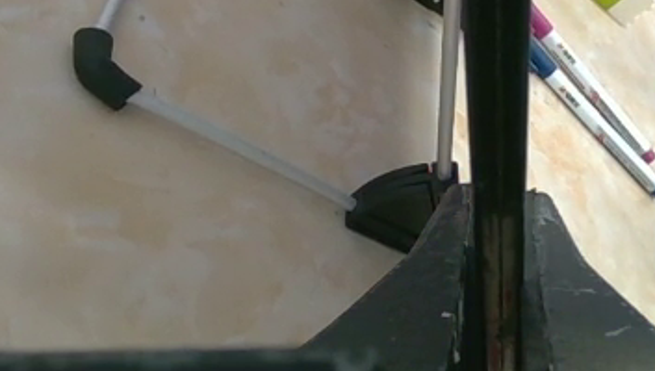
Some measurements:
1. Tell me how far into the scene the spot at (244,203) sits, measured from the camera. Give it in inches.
~10.4 inches
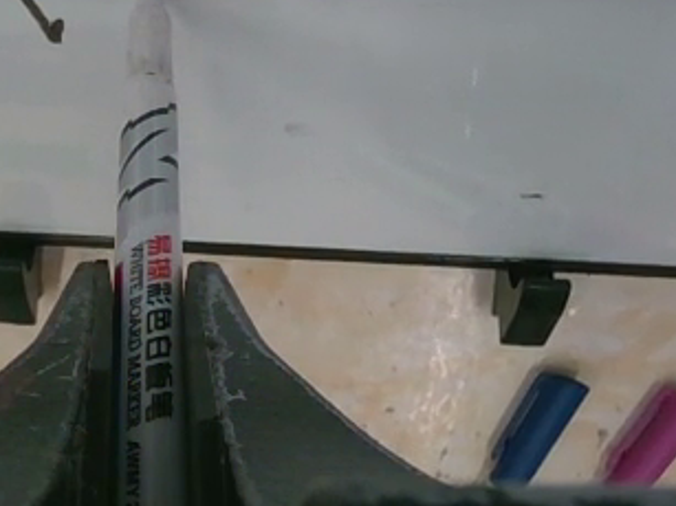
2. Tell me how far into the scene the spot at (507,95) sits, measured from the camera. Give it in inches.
~8.4 inches
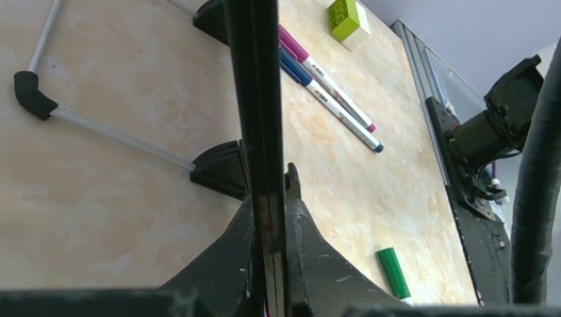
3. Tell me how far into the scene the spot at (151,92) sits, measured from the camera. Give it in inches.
~11.2 inches
